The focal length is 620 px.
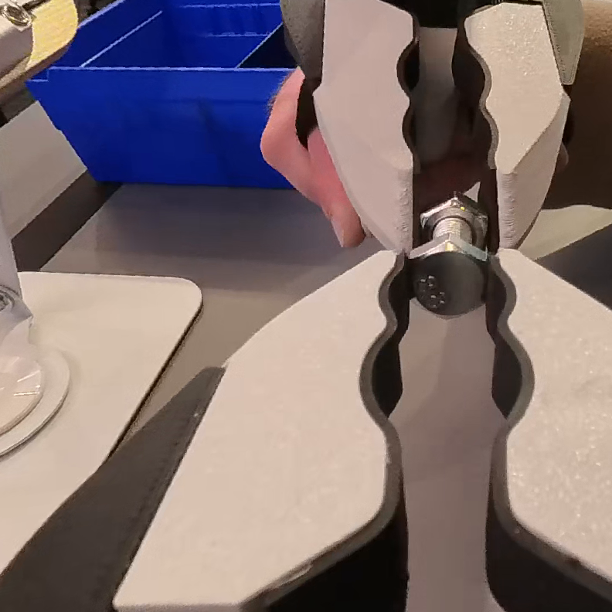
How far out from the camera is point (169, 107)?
484 mm

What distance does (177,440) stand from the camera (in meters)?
0.087

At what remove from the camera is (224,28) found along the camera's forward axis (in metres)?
0.648

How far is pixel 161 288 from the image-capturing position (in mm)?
442

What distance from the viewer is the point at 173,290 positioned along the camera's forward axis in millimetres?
437

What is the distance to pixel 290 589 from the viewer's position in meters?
0.066

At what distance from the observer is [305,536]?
0.232ft

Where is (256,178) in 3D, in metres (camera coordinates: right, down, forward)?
(-0.033, -0.100, 0.511)

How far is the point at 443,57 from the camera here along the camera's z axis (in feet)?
0.697

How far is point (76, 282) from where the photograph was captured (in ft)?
1.535
